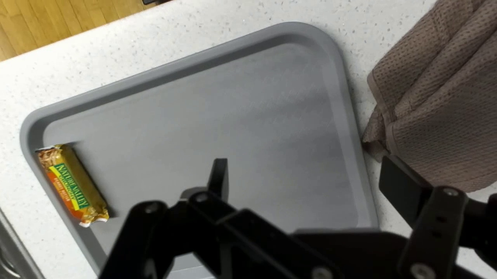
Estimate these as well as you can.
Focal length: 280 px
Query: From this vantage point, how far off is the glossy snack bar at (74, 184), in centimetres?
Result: Somewhere near 36.5 centimetres.
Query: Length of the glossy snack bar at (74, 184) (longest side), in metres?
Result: It's 0.116 metres long.
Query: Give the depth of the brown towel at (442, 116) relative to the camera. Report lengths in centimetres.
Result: The camera is 27.6 centimetres from the brown towel at (442, 116).
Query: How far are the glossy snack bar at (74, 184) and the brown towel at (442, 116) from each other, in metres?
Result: It comes to 0.431 metres.
